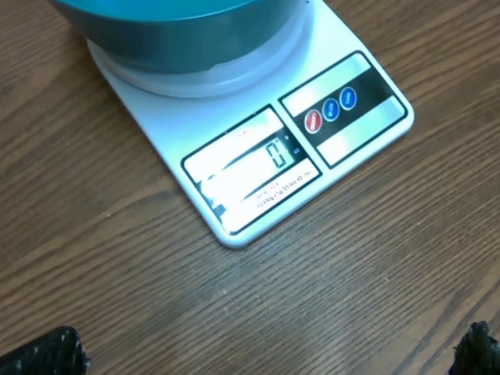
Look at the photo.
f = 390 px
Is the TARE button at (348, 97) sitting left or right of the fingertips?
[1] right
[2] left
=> [1]
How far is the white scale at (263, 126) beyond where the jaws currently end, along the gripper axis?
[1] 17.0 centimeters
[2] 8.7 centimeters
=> [1]
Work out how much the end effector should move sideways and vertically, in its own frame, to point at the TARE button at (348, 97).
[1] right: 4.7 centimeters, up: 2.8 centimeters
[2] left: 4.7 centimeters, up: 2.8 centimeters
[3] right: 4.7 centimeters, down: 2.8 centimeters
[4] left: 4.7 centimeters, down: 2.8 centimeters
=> [1]
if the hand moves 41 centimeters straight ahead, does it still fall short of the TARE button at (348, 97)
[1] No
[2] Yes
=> [1]
